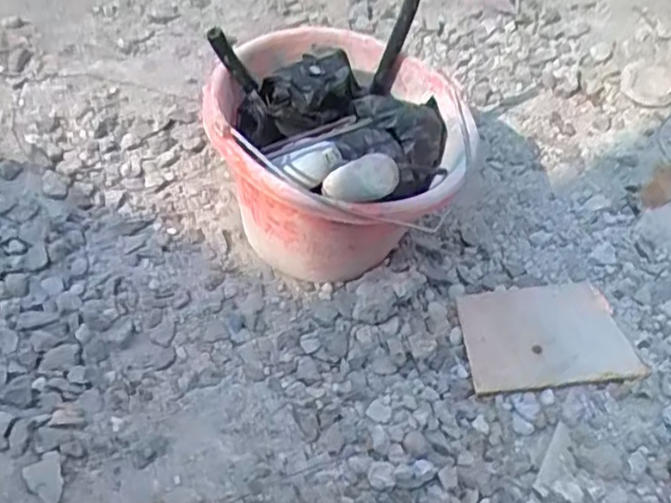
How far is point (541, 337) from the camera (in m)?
0.635
